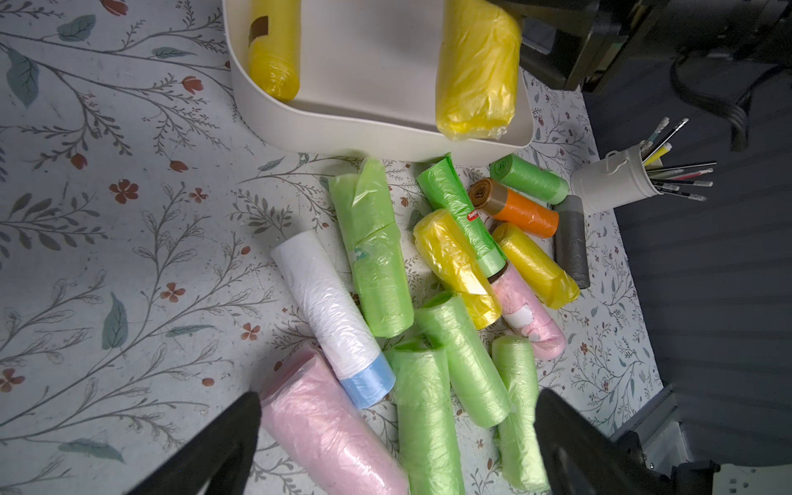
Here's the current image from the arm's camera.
If a cover slid in from the right edge of the image, would the pink roll at pixel (x=526, y=315) be hidden after or before the yellow roll at pixel (x=273, y=40)?
before
Trimming one side off the image so that the yellow roll at pixel (x=273, y=40) is cut out, which side goes, the left or right?
left
A laser rangefinder at the camera fires one pulse that strikes both the white roll at pixel (x=342, y=332) and the pink roll at pixel (x=526, y=315). Does the reflection off the white roll at pixel (x=342, y=332) come back later?
no
Suppose the pink roll at pixel (x=526, y=315) gets packed so it sits right over the white roll at pixel (x=342, y=332). In the photo, does the pink roll at pixel (x=526, y=315) move right or left?
left
